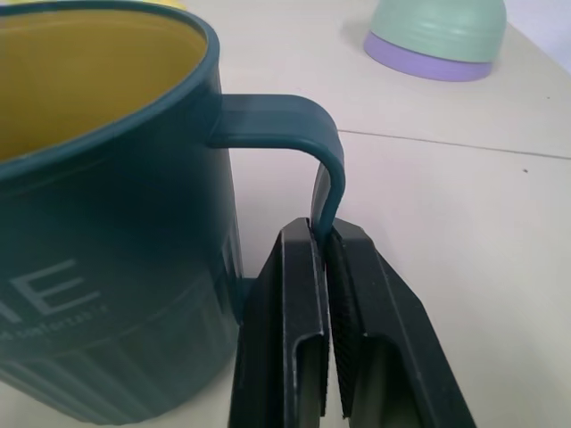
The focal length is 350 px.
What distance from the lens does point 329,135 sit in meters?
0.073

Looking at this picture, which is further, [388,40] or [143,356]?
[388,40]

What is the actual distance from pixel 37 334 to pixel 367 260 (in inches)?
2.59

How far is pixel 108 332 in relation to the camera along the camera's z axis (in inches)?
2.89

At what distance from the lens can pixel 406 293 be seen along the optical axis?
0.210ft

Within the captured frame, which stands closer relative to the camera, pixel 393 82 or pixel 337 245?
pixel 337 245

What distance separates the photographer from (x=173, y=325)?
0.271 ft

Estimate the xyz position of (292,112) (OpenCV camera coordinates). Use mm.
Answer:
(2, -21, 75)

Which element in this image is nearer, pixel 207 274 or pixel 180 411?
pixel 207 274

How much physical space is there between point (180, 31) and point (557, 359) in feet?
0.552

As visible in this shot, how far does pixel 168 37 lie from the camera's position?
8.9 centimetres

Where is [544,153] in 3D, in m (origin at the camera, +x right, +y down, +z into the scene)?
(0.182, -0.041, 0.240)

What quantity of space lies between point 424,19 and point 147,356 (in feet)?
1.105

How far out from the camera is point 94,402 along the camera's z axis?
3.58 inches

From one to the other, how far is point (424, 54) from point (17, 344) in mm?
344

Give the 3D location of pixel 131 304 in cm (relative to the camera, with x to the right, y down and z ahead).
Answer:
(-3.1, 1.9, 7.2)

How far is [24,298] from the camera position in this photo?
2.40 inches

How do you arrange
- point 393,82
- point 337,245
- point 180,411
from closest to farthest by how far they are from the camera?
1. point 337,245
2. point 180,411
3. point 393,82

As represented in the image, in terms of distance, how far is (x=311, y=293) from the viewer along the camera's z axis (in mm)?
64

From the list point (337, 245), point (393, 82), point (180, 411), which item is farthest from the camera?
point (393, 82)

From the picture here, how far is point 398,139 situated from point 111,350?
21.3cm

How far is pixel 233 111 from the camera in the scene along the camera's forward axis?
7.5 centimetres

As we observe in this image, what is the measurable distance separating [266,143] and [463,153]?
20.6cm
